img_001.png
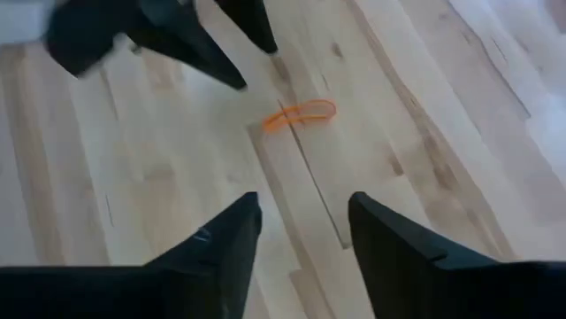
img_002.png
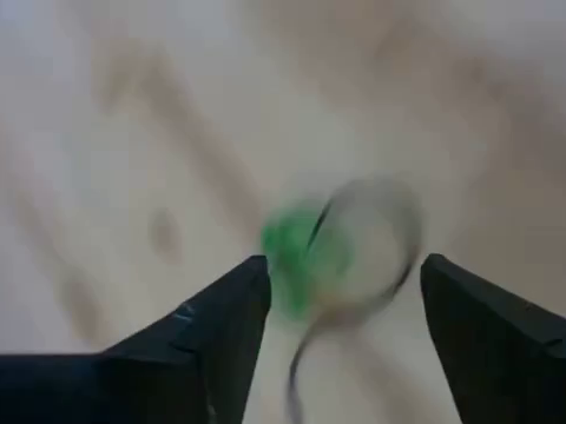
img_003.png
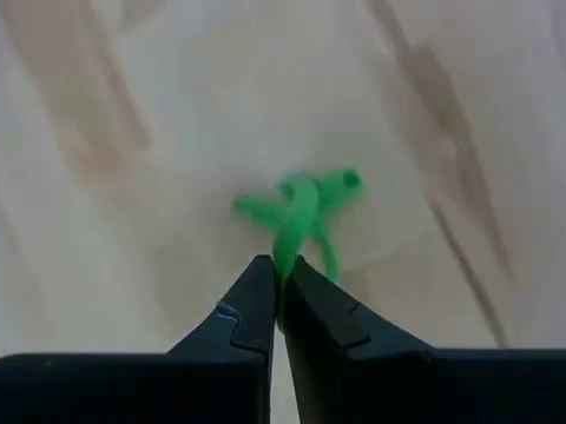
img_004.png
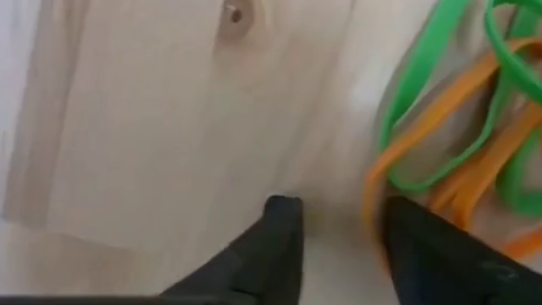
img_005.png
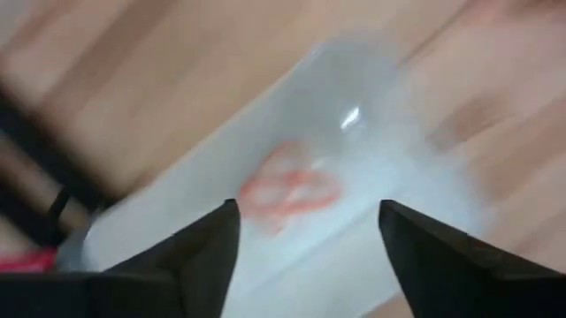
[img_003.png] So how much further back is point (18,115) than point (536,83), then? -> It's 34 mm deeper.
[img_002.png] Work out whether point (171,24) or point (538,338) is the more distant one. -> Point (171,24) is more distant.
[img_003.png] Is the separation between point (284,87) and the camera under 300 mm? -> yes
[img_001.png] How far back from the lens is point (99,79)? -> 343 mm from the camera.
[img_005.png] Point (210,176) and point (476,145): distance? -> Approximately 223 mm.
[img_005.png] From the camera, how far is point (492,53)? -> Estimated at 222 mm.
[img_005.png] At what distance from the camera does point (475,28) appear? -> I'd say 218 mm.
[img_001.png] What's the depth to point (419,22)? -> 327 mm, roughly.
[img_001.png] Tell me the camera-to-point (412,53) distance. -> Somewhere near 319 mm.
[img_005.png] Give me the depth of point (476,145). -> Point (476,145) sits about 237 mm away.
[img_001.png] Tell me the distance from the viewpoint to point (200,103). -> Depth: 323 mm.
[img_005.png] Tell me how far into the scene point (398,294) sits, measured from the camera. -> Depth: 266 mm.
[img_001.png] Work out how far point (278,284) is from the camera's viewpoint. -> Looks like 274 mm.
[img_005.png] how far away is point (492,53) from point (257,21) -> Around 186 mm.
